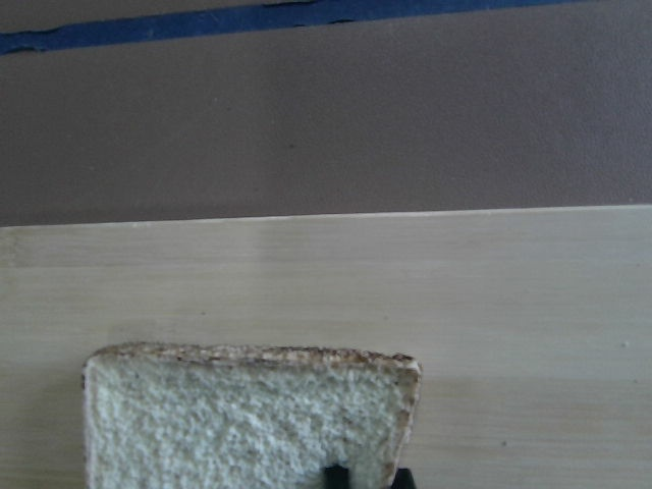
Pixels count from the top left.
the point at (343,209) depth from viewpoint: 6.9 inches
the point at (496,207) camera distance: 6.6 inches
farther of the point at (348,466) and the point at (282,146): The point at (282,146)
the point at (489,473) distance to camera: 6.1 inches
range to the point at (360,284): 6.4 inches
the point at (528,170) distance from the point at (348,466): 4.6 inches
